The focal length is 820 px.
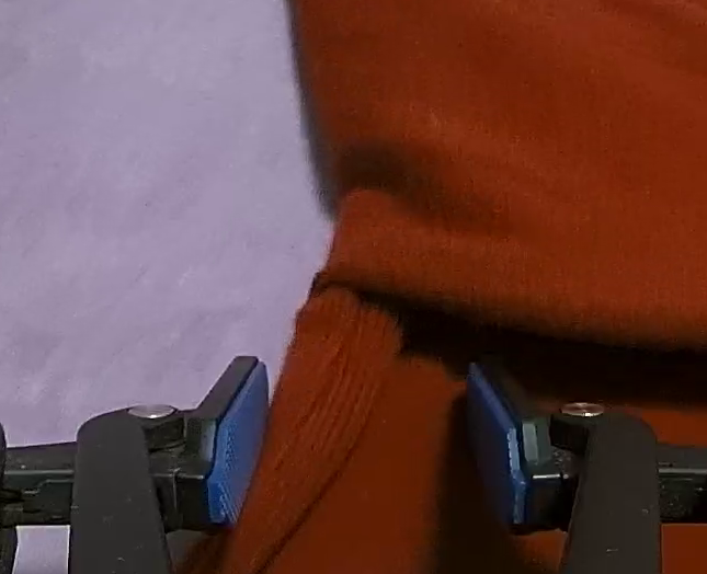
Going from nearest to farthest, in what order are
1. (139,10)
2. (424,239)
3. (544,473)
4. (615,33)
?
(544,473)
(424,239)
(615,33)
(139,10)

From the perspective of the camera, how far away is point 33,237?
0.195 metres

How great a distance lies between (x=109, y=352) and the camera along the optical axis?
0.179m

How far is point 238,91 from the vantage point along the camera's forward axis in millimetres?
227

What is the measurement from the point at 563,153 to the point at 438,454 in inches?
2.85

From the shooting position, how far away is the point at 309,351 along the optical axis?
0.524 feet

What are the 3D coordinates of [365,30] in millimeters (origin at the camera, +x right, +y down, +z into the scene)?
(3, -69, 212)

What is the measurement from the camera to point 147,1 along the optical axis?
9.80 inches

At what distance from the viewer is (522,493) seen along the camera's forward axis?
101 millimetres

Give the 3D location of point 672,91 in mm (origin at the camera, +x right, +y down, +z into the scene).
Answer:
(80, -47, 189)

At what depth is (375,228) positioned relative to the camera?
17.1 centimetres

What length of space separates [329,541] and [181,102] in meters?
0.134

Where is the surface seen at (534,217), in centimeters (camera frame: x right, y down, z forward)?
(3.7, -1.4, 16.6)

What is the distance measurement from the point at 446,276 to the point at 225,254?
0.061 metres

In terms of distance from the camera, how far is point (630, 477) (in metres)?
0.089

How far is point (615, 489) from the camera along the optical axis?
0.086 m

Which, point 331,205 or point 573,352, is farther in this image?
point 331,205

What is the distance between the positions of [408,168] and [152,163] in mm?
75

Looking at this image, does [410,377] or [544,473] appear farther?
[410,377]

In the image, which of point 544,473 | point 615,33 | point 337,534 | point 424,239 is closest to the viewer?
point 544,473

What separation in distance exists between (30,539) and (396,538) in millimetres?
69

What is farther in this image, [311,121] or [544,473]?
[311,121]
